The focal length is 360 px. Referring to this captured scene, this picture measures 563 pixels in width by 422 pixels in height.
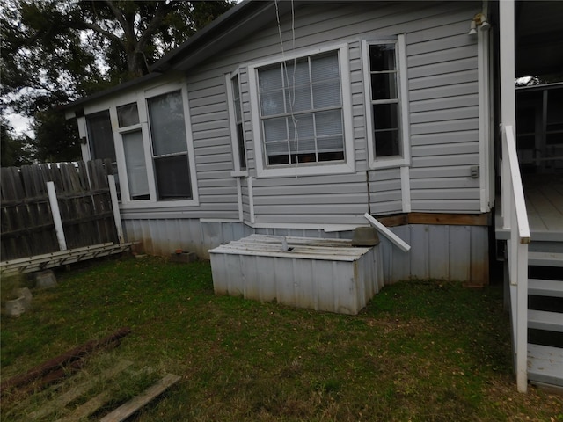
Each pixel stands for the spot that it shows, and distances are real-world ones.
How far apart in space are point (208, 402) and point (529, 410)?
2108 mm

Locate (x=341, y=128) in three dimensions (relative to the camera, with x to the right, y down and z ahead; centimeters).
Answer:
(77, -105, 462)

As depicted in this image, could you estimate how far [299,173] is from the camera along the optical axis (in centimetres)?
497

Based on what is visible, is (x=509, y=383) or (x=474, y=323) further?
(x=474, y=323)

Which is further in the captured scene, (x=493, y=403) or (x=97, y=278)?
(x=97, y=278)

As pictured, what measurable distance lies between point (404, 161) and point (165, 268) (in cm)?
425

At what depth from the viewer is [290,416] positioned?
238cm

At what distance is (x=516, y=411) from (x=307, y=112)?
3.77 meters

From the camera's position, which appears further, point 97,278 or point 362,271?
point 97,278

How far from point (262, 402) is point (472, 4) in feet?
14.7

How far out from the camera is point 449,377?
2.67 meters

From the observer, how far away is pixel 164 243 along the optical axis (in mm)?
7246

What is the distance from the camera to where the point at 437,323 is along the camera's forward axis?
354 centimetres

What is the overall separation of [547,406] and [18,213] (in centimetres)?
734

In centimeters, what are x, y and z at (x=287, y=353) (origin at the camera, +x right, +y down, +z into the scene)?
(5, 125, 317)

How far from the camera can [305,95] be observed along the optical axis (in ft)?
15.8

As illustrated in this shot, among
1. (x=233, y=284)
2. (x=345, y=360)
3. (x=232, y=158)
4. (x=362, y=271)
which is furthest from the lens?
(x=232, y=158)

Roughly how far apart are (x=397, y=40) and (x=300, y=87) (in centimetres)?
130

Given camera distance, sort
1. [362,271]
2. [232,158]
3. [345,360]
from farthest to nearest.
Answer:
[232,158], [362,271], [345,360]

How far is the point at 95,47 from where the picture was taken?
617 inches

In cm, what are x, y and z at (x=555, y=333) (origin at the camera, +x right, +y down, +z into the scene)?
(237, 106, 314)

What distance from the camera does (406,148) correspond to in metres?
4.48

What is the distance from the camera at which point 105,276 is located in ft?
20.0
